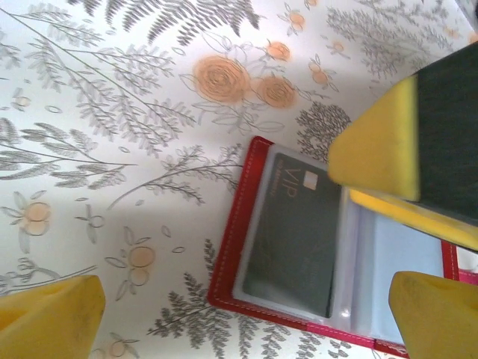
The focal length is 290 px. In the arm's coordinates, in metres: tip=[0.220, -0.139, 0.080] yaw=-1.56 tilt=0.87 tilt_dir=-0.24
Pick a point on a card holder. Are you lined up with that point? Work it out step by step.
Card holder: at (221, 289)
Going straight down, the gripper lands at: (212, 290)
Error right in the picture ≈ 0.005 m
Error up in the picture ≈ 0.001 m
Picture right, in the arm's axes = (cos(yaw), sin(yaw)) = (cos(-1.56), sin(-1.56)) = (0.011, -1.000)
Picture up, in the arm's axes = (-sin(yaw), cos(yaw)) = (1.000, 0.011)
Move = error right · picture right + error up · picture up = 0.005 · (0.011, -1.000) + 0.001 · (1.000, 0.011) = (0.001, -0.005) m
Target = tip + move = (0.220, -0.139) + (0.001, -0.005) = (0.221, -0.144) m
Distance to move = √(0.001² + (-0.005)²) = 0.005 m
Lined up (within 0.02 m)? 0.005 < 0.02, so yes
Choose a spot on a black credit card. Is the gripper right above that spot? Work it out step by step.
Black credit card: at (289, 272)
Going straight down, the gripper lands at: (212, 290)
Error right in the picture ≈ 0.045 m
Error up in the picture ≈ 0.010 m
Picture right, in the arm's axes = (cos(yaw), sin(yaw)) = (cos(-1.56), sin(-1.56)) = (0.011, -1.000)
Picture up, in the arm's axes = (-sin(yaw), cos(yaw)) = (1.000, 0.011)
Move = error right · picture right + error up · picture up = 0.045 · (0.011, -1.000) + 0.010 · (1.000, 0.011) = (0.010, -0.045) m
Target = tip + move = (0.220, -0.139) + (0.010, -0.045) = (0.230, -0.184) m
Distance to move = √(0.010² + (-0.045)²) = 0.046 m
Lined up (within 0.02 m)? 0.046 ≥ 0.02, so no
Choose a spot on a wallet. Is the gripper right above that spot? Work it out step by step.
Wallet: at (308, 262)
Going straight down, the gripper lands at: (212, 290)
Error right in the picture ≈ 0.057 m
Error up in the picture ≈ 0.015 m
Picture right, in the arm's axes = (cos(yaw), sin(yaw)) = (cos(-1.56), sin(-1.56)) = (0.011, -1.000)
Picture up, in the arm's axes = (-sin(yaw), cos(yaw)) = (1.000, 0.011)
Move = error right · picture right + error up · picture up = 0.057 · (0.011, -1.000) + 0.015 · (1.000, 0.011) = (0.016, -0.057) m
Target = tip + move = (0.220, -0.139) + (0.016, -0.057) = (0.236, -0.196) m
Distance to move = √(0.016² + (-0.057)²) = 0.059 m
Lined up (within 0.02 m)? 0.059 ≥ 0.02, so no
